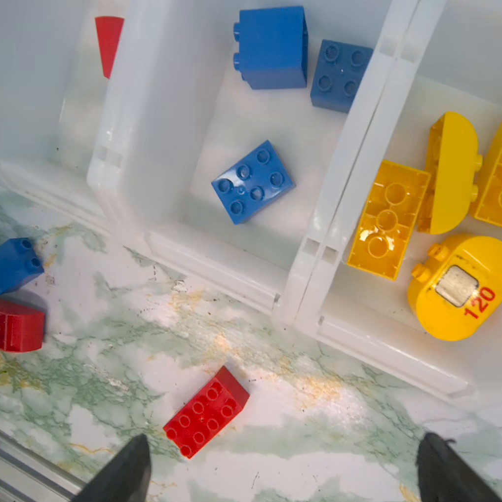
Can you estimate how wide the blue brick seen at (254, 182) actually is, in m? Looks like 0.033 m.
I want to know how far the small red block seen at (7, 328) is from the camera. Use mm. I'd say 273 mm.
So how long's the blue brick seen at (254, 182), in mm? My estimate is 48 mm.
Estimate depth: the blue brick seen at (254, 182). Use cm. Roughly 22.1 cm.
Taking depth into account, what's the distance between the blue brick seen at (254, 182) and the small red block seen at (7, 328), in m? Roughly 0.238 m.
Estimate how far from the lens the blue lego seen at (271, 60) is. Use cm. Roughly 19.7 cm.
